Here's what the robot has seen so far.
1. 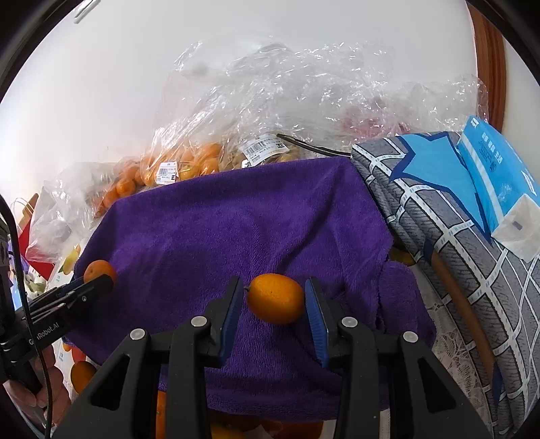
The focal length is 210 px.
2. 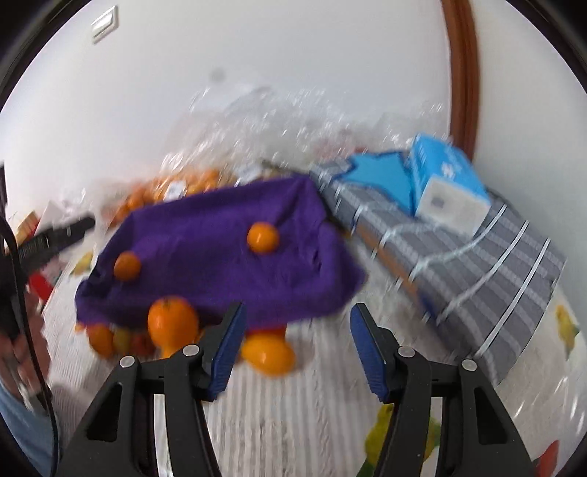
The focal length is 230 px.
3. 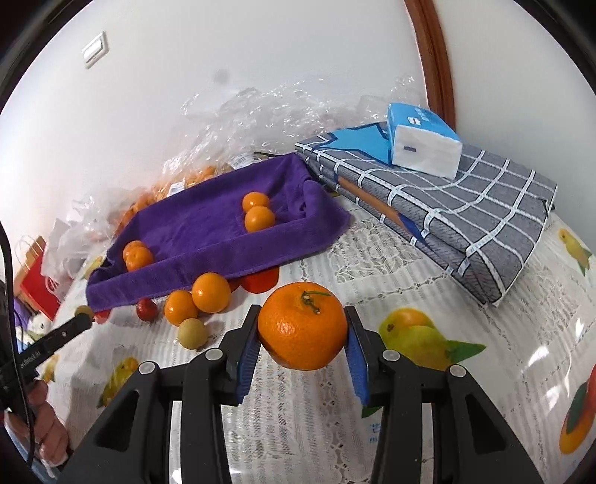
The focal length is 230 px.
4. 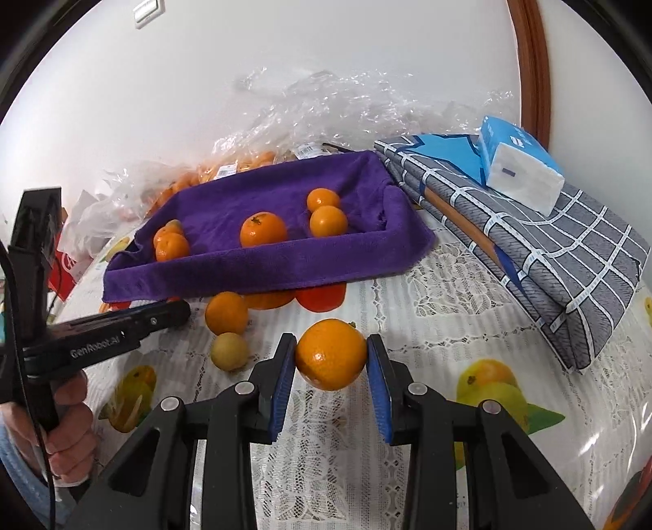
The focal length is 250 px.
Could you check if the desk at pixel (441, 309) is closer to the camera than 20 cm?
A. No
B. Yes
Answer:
B.
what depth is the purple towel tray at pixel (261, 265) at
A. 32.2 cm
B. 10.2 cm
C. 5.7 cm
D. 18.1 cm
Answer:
D.
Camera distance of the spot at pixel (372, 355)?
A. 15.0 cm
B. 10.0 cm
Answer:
B.
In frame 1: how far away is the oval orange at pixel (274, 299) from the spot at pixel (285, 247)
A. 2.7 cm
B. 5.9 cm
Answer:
B.
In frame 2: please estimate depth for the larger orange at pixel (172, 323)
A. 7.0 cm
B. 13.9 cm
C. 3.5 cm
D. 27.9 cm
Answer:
B.
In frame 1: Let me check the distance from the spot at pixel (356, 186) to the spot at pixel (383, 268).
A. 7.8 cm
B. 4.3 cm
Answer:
A.
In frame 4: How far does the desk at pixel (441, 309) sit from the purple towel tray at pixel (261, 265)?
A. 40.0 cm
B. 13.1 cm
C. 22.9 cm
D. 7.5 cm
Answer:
B.
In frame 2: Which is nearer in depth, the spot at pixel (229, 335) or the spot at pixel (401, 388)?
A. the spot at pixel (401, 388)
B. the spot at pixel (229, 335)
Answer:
A.
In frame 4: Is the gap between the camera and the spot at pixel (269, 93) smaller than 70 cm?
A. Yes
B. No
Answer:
A.
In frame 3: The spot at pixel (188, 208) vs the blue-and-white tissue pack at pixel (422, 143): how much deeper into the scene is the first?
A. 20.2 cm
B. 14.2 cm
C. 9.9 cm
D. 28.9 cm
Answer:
B.
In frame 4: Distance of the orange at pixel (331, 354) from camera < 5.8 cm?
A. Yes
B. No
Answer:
B.
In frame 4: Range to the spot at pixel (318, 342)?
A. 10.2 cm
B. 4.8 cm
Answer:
A.
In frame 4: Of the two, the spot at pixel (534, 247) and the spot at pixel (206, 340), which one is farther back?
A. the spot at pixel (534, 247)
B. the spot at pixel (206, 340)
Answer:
B.
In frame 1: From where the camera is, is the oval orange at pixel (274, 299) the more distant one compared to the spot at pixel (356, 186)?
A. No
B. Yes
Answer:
A.
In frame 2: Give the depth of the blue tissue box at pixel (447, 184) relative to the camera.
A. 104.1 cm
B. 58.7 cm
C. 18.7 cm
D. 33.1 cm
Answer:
C.
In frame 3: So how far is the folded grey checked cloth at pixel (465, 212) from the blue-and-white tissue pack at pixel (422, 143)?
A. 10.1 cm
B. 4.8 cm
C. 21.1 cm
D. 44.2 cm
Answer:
A.
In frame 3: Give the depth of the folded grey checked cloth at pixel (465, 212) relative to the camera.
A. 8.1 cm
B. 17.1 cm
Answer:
B.
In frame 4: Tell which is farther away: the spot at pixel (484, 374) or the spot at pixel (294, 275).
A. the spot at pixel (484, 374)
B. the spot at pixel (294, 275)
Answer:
B.
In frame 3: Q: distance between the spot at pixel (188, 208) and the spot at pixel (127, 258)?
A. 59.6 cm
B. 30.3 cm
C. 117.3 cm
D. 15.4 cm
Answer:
D.
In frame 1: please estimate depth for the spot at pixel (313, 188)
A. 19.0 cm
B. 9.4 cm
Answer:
A.
